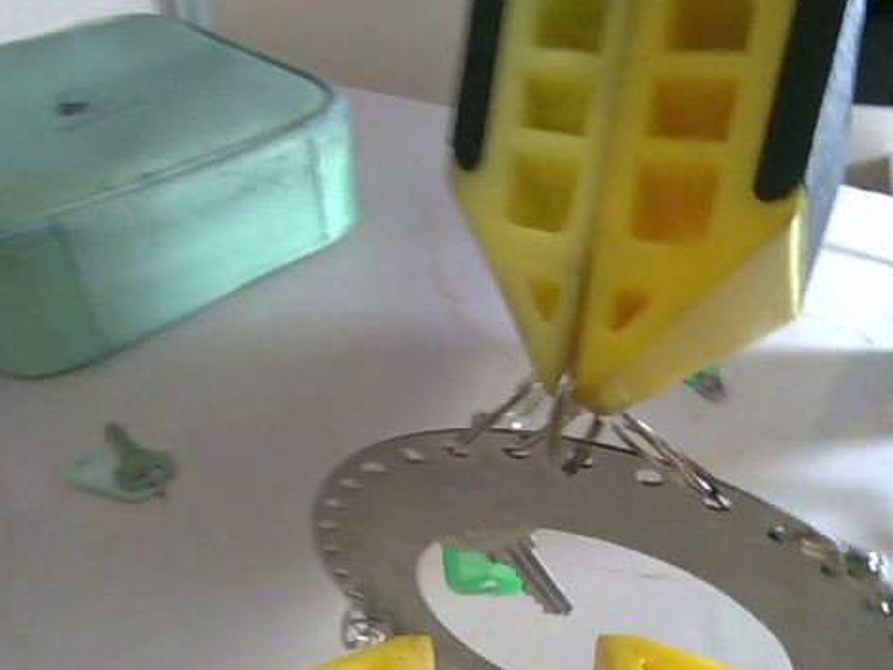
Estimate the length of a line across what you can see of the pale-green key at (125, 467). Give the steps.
Real size ≈ 2.9 cm
Opposite edges: (109, 496), (138, 445)
Apparent size = √((138 - 109)² + (496 - 445)²) = 59 px
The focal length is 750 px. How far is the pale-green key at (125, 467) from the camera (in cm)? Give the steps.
Depth = focal length × real size / apparent size = 750 × 2.9 / 59 = 36.9 cm
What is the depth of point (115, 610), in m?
0.304
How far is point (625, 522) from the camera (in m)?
0.129
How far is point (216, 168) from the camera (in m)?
0.410
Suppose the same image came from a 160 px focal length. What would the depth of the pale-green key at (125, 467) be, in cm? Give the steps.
Depth = focal length × real size / apparent size = 160 × 2.9 / 59 = 7.9 cm
